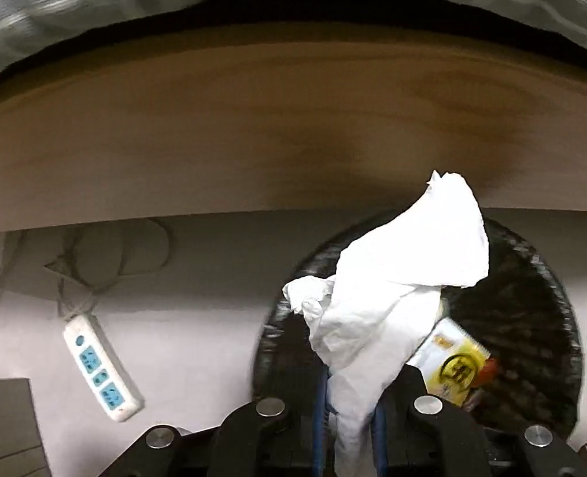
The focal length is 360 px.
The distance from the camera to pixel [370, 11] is 4.1 in.
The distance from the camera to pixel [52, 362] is 18.8 in.
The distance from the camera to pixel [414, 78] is 5.0 in.
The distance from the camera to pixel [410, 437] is 2.6 in.
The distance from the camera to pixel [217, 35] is 4.3 in.
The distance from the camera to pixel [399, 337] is 3.4 in.
